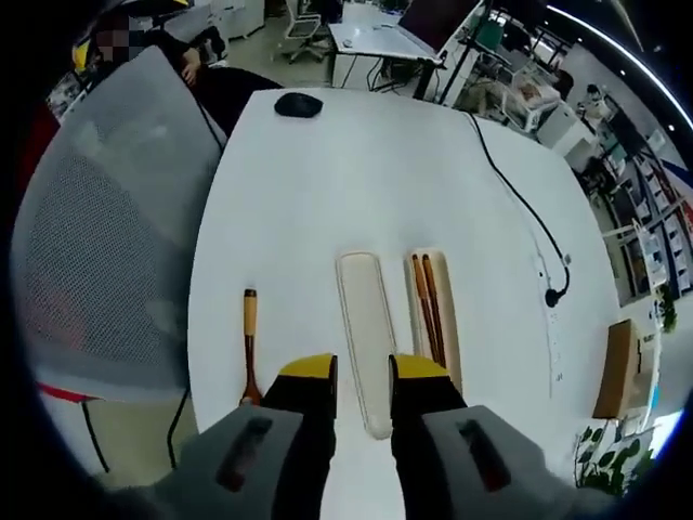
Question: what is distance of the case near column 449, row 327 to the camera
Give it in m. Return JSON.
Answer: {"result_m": 0.257}

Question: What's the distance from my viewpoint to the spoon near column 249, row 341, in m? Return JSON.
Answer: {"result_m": 0.226}

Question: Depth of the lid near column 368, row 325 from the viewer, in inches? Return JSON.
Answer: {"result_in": 10.4}

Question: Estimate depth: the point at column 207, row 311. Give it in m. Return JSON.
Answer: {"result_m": 0.234}

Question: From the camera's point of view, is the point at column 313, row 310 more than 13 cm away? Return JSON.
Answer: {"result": true}

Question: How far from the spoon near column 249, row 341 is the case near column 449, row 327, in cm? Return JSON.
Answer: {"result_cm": 23.9}

